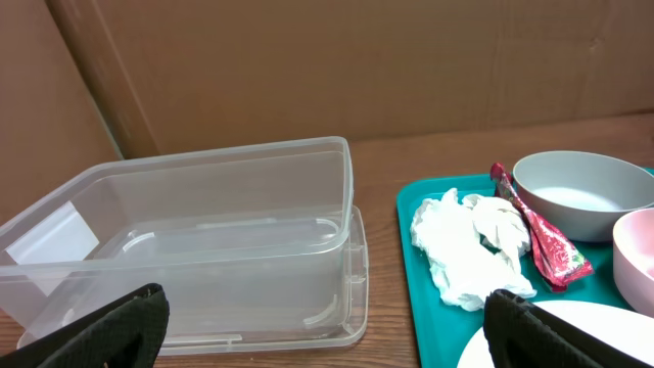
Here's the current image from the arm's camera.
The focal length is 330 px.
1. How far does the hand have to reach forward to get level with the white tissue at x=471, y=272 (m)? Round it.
0.15 metres forward.
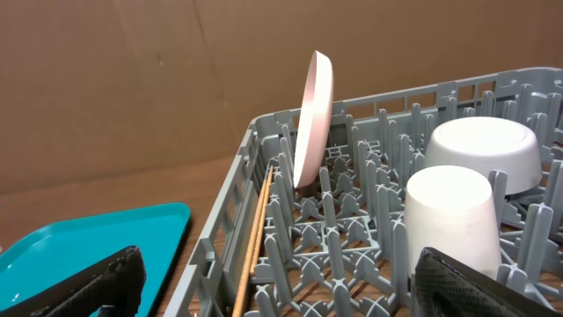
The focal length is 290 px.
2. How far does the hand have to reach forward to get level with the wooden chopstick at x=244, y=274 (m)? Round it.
0.14 metres forward.
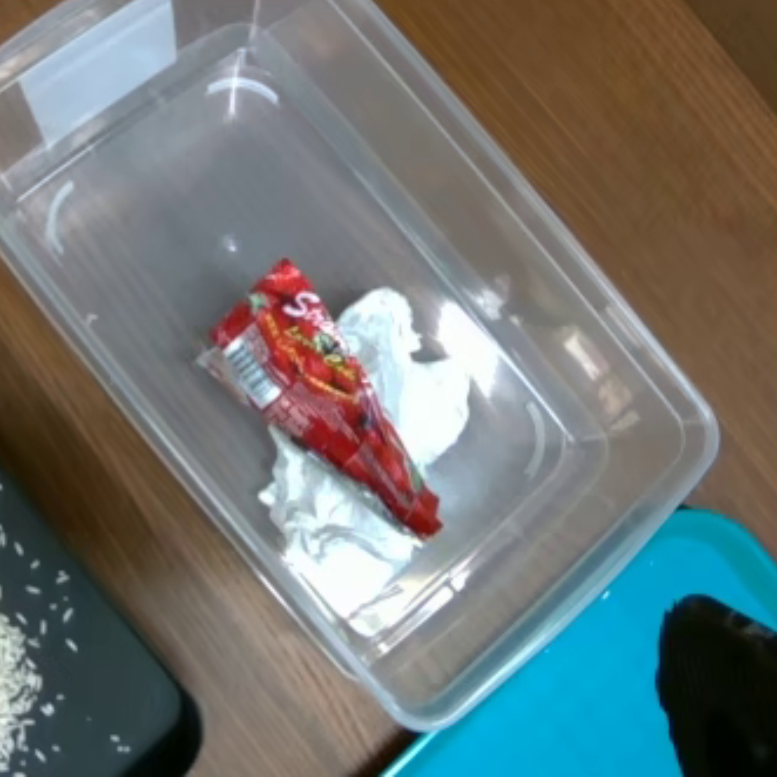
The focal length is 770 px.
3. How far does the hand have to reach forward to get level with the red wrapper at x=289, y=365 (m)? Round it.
0.23 metres forward.
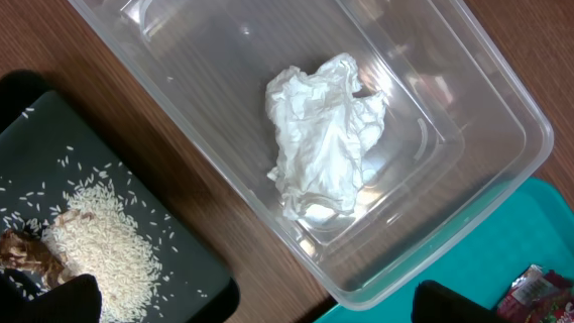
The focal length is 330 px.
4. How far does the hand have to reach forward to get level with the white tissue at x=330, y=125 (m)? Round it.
0.18 metres forward.
